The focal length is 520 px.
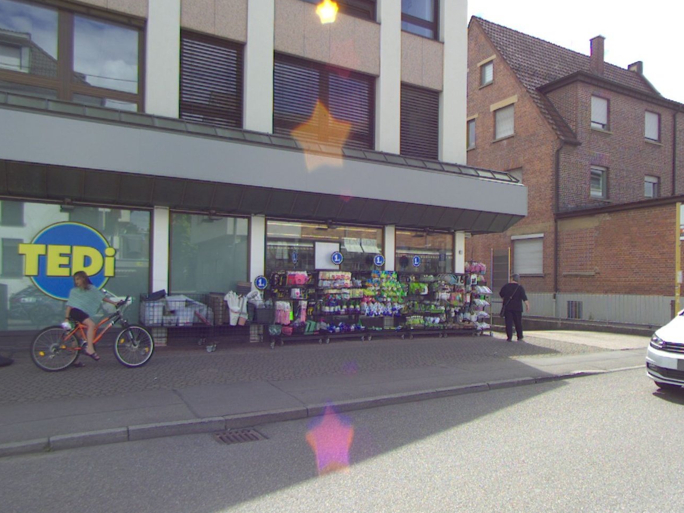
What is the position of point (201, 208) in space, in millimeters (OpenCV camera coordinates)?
(-2739, -893, 10217)

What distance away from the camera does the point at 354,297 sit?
1146 centimetres

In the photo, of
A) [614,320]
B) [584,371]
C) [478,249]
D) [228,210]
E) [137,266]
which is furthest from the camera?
[478,249]

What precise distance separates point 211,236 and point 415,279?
4.87 meters

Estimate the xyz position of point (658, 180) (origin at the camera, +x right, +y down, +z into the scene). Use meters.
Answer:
(15.29, -3.53, 25.13)

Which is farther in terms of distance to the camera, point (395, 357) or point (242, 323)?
point (242, 323)

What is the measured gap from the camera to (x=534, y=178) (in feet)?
74.1

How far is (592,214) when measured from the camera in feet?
65.6

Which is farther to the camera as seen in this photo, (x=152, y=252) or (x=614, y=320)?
(x=614, y=320)

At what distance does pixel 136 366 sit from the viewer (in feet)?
25.7

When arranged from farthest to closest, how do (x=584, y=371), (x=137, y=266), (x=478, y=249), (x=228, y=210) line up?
(x=478, y=249) → (x=228, y=210) → (x=137, y=266) → (x=584, y=371)

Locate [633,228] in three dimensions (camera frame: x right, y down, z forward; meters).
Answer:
(10.43, -0.96, 18.59)

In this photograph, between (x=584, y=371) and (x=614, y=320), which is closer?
(x=584, y=371)

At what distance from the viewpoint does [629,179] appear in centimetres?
2402

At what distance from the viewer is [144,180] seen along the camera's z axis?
29.1ft

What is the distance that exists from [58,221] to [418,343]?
713 centimetres

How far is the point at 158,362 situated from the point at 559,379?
6.32m

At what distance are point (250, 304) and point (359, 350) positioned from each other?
2252mm

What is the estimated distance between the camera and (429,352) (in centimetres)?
989

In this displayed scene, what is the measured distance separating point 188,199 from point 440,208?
567 cm

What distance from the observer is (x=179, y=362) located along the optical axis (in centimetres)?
816

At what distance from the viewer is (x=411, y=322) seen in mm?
11787

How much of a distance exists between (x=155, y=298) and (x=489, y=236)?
18.8 m
